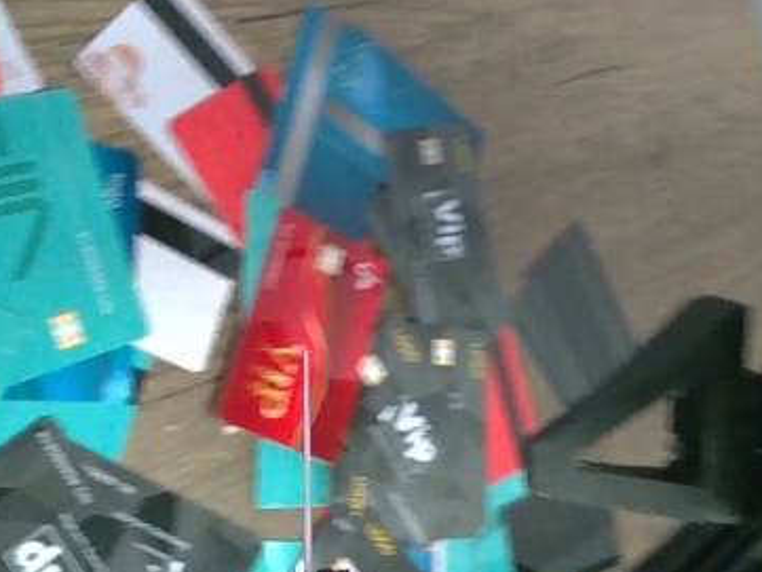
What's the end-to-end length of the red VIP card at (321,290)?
85 mm
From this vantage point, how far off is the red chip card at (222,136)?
303 mm
